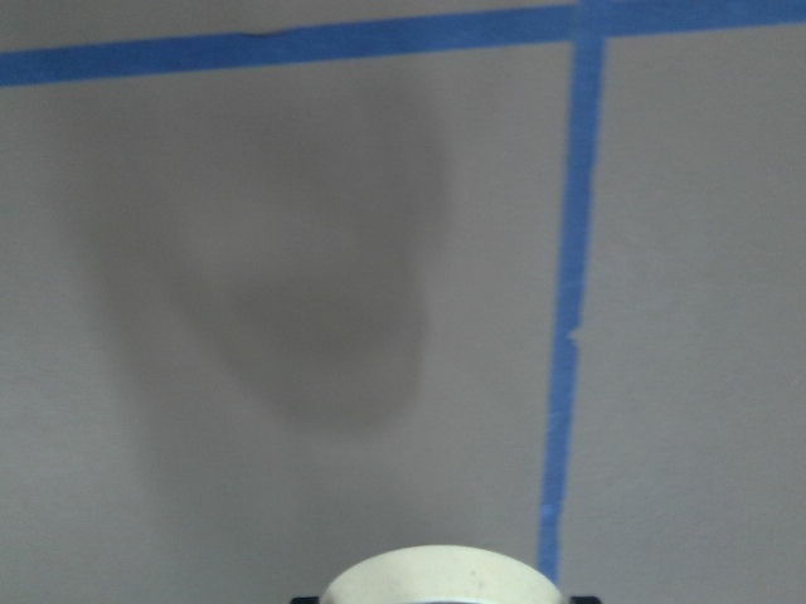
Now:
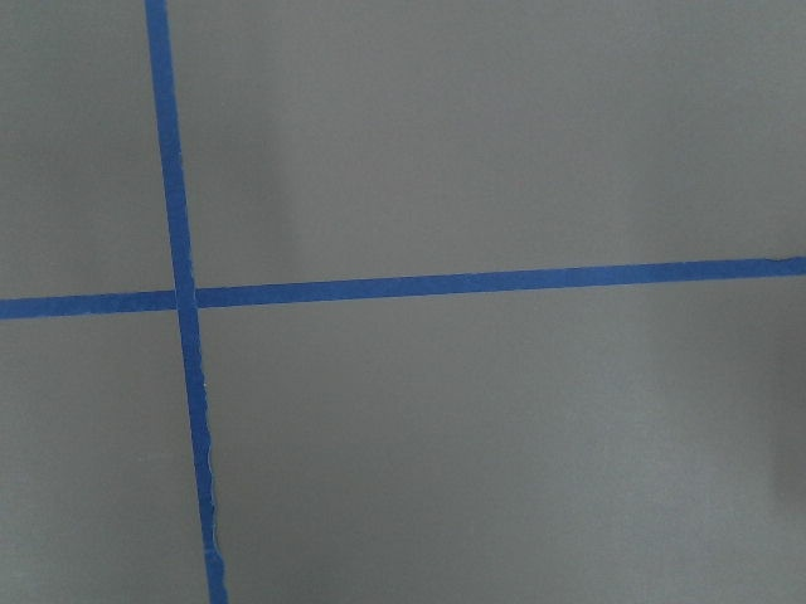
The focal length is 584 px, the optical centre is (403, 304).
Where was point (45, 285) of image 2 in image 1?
out of view
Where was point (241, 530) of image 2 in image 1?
out of view
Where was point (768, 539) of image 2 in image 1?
[335, 459]
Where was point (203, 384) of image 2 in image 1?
out of view
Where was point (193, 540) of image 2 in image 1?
out of view
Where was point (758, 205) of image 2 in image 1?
out of view
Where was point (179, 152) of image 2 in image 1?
out of view
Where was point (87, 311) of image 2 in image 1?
out of view
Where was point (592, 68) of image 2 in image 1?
out of view
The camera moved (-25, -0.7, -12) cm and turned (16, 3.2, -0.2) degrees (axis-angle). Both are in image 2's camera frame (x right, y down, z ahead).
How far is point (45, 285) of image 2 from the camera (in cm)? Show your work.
Match in image 1: out of view, so can't triangulate
Depth by eye ~ 29.4 cm
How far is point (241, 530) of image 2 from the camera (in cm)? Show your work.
Match in image 1: out of view, so can't triangulate
Depth by eye ~ 31.9 cm
